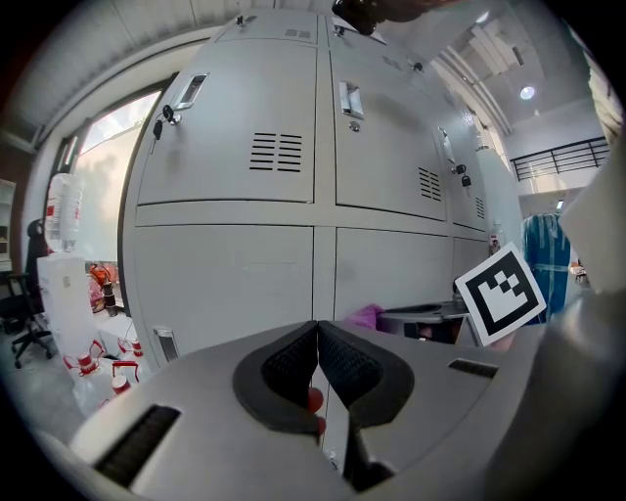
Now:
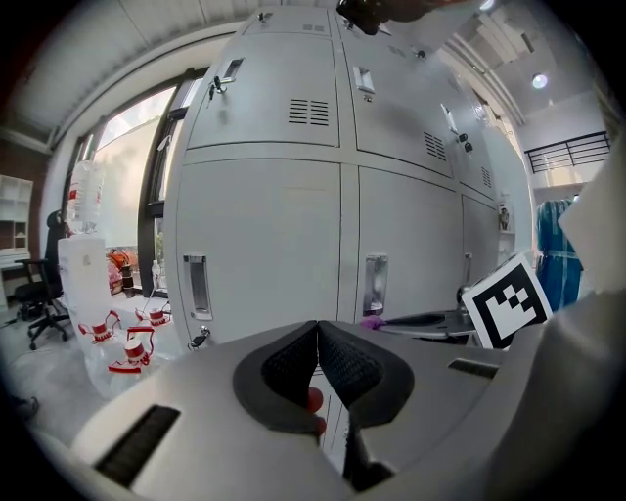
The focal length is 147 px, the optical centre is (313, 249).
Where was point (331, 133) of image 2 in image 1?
[303, 183]
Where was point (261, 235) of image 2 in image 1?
[224, 315]
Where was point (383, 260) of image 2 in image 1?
hidden
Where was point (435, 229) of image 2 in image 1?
[421, 284]
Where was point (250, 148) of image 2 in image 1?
[203, 208]
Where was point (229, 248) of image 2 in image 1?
[193, 326]
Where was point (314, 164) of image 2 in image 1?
[280, 230]
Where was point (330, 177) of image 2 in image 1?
[300, 245]
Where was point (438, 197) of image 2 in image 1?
[428, 247]
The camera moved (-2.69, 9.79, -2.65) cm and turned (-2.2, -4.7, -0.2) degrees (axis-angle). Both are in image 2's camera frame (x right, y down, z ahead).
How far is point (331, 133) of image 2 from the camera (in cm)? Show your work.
In image 1: (303, 183)
Lens distortion: too large to triangulate
Estimated depth ≈ 20.5 cm
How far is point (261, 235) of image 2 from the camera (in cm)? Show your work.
In image 1: (224, 315)
Lens distortion: too large to triangulate
Estimated depth ≈ 20.1 cm
